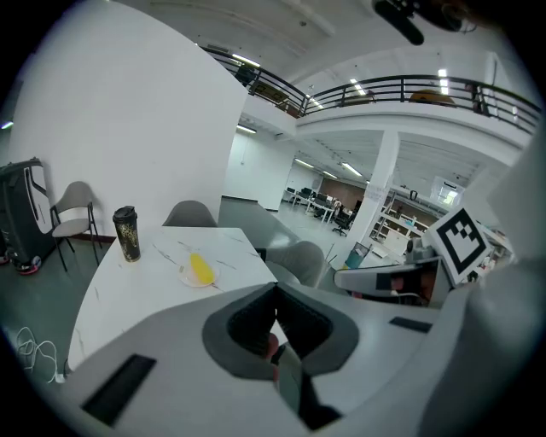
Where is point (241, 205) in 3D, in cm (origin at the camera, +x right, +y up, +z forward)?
(-103.8, 46.3, 403.9)

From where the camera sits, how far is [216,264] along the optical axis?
491 millimetres

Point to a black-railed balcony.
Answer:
(409, 84)

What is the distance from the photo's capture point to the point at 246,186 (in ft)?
13.890

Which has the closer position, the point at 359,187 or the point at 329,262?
the point at 329,262

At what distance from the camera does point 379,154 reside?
1416mm

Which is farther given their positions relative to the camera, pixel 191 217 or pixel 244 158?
pixel 244 158

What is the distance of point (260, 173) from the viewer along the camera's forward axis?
13.881 ft

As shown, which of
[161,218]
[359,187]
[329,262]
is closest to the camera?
[161,218]

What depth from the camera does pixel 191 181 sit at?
123.4 cm

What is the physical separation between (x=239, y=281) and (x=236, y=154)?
409.1 centimetres

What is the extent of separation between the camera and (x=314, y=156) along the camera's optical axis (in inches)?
176.67

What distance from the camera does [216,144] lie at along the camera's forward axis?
3.935ft

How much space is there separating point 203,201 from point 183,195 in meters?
0.232

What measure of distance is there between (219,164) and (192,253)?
3.763ft

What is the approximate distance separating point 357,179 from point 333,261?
3.981m

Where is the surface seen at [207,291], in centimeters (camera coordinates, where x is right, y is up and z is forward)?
(-21.4, -23.4, 36.2)

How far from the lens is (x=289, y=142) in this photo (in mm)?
4176
